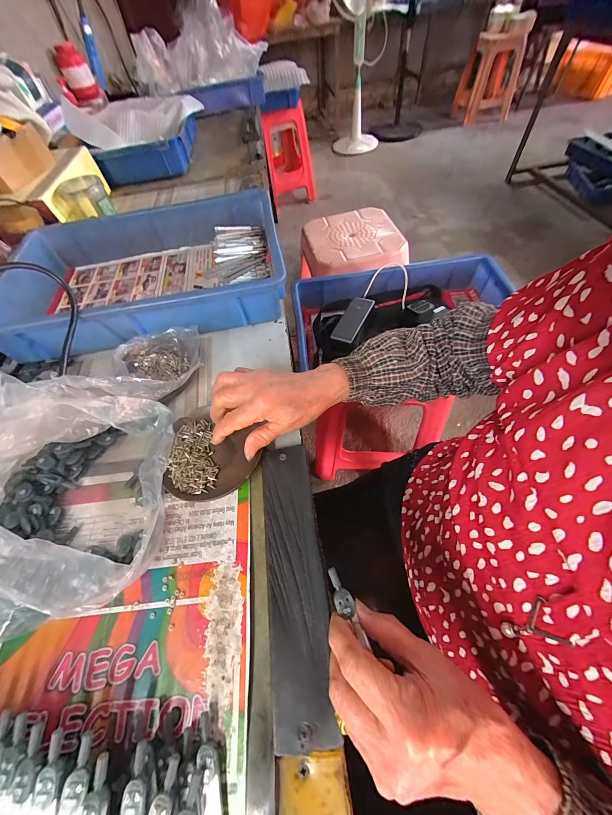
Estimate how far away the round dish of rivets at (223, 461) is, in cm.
32.1
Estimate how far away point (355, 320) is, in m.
0.583
